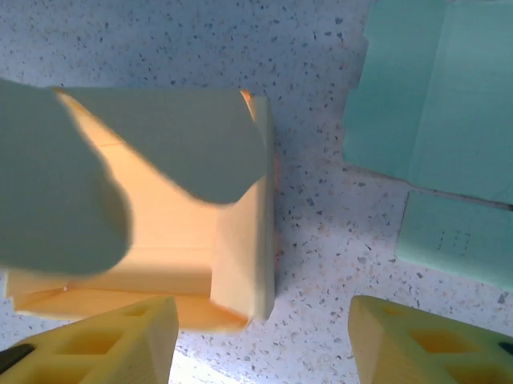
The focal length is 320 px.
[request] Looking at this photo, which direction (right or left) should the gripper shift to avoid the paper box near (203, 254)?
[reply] right
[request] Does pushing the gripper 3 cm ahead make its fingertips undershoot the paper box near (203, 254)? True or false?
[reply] true
